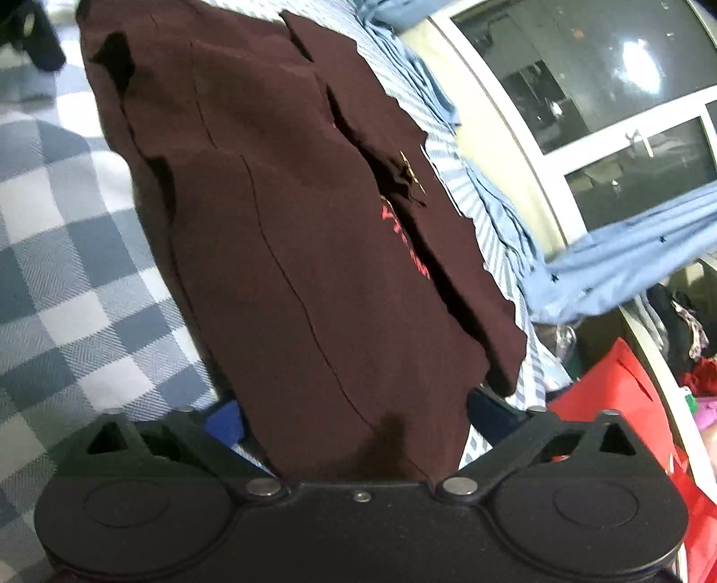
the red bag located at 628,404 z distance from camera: 40.1 centimeters
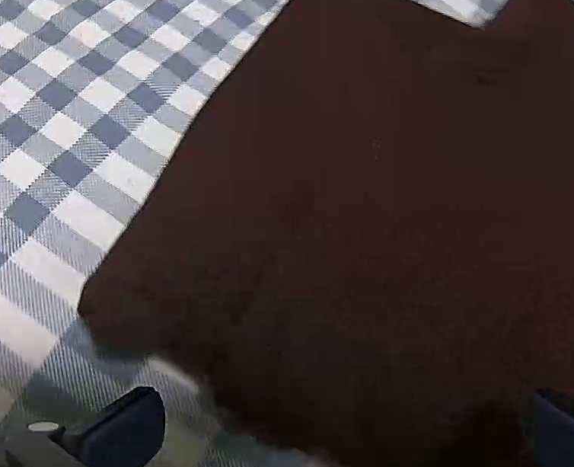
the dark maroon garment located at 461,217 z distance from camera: 24.4 centimeters
